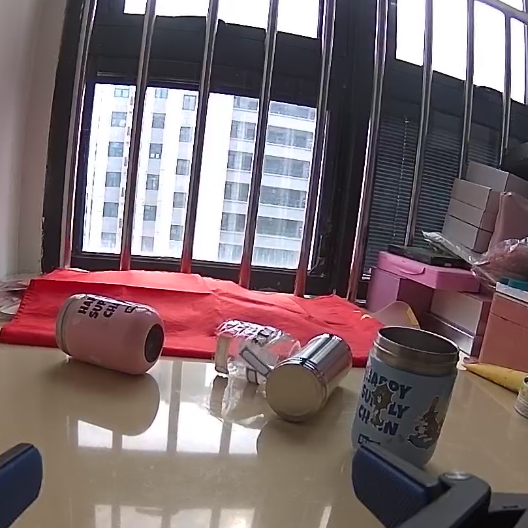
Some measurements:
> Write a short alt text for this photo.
Several cups and some clear plastic sit on a glossy surface in front of a barred window, with a red cloth behind them.
> Give the depth of the steel cup near column 307, row 376 relative to the camera. No need to be exact.
19 in
> Work out how far the pink cup near column 110, row 334 is from the camera's viewpoint. No need to be exact.
21 in
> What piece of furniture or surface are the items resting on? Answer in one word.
Table
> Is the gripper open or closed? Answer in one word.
Open
